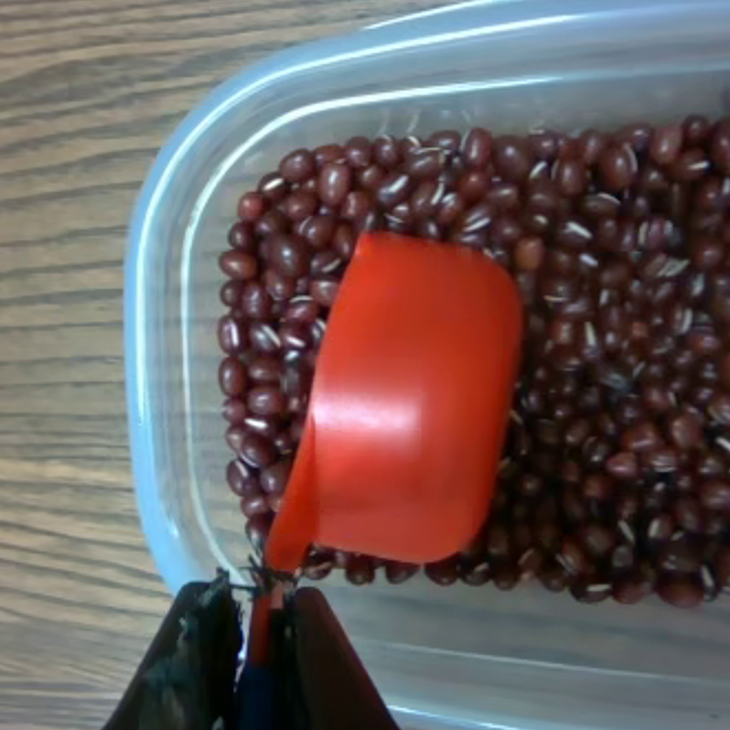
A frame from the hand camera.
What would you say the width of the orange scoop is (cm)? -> I'd put it at 3.6 centimetres.
